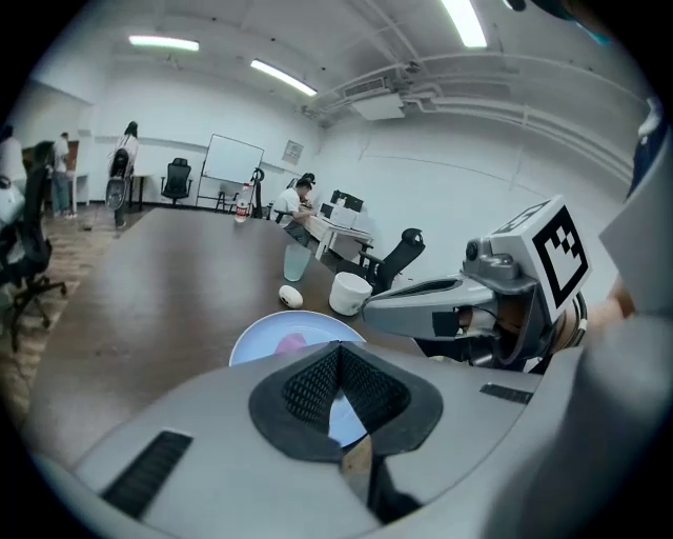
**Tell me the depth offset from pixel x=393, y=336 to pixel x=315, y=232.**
1.7 meters

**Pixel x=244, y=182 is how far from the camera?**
3.1 meters

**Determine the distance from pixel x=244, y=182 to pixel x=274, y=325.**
4.1 meters

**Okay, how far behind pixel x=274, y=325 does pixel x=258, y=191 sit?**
1.5 meters

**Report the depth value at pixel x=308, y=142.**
3.8 meters

